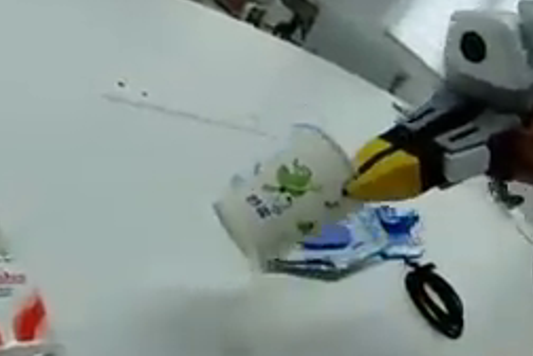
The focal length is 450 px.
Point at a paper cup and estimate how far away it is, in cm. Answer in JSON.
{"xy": [273, 206], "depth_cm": 26.9}
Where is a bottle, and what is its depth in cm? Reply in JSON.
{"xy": [5, 340], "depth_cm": 17.1}
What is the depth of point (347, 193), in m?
0.274
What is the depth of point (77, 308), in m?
0.271
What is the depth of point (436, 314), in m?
0.512
